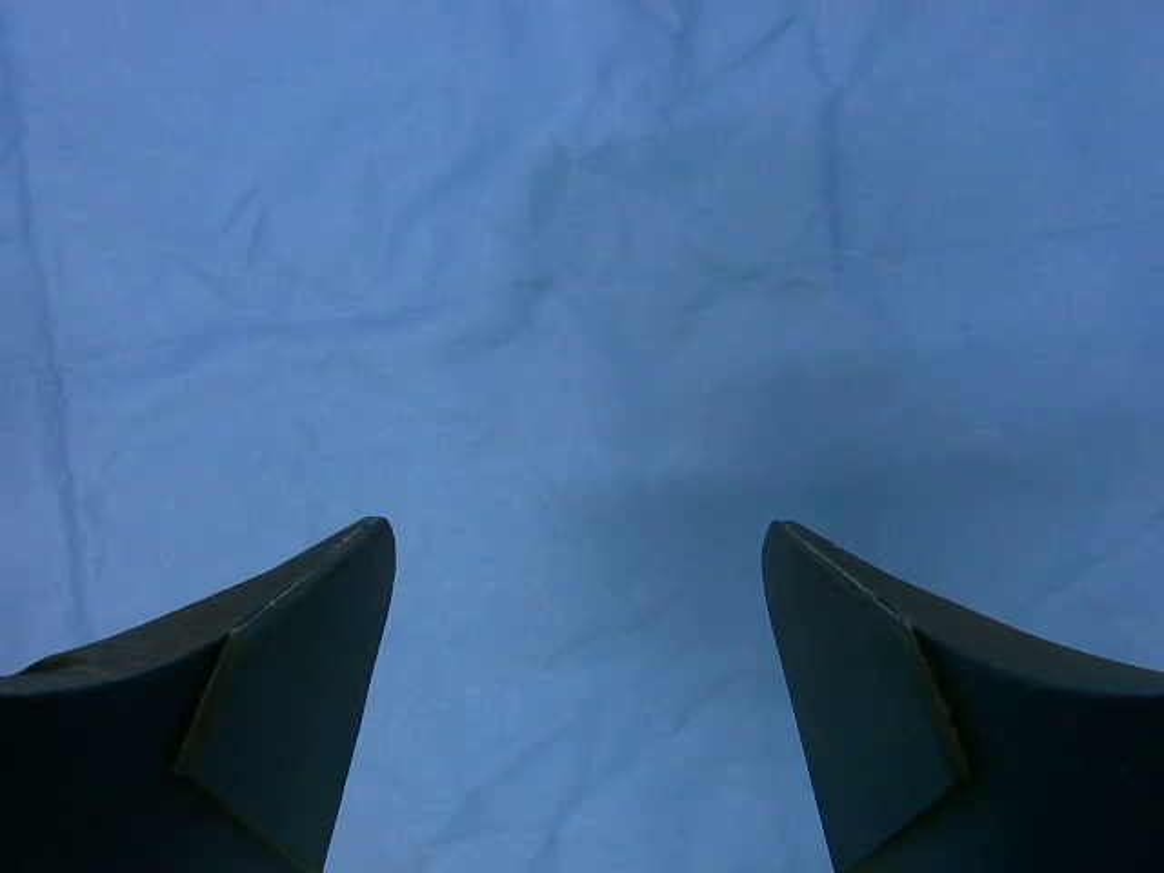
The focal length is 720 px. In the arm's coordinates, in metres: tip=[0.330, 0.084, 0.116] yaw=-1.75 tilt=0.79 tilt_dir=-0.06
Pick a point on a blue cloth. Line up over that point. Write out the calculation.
Blue cloth: at (584, 290)
Spot straight below the gripper: (603, 460)
Gap right in the image: about -0.007 m
Gap up in the image: about 0.062 m
Image right, in the arm's axes = (cos(yaw), sin(yaw)) = (cos(-1.75), sin(-1.75)) = (-0.178, -0.984)
Image up, in the arm's axes = (-sin(yaw), cos(yaw)) = (0.984, -0.178)
Move = gap right * image right + gap up * image up = -0.007 * (-0.178, -0.984) + 0.062 * (0.984, -0.178) = (0.062, -0.004) m
New position = tip + move = (0.330, 0.084) + (0.062, -0.004) = (0.392, 0.080) m
Distance to move = sqrt(0.062^2 + (-0.004)^2) = 0.062 m
Lined up to begin with (within 0.02 m)? 0.062 >= 0.02, so no
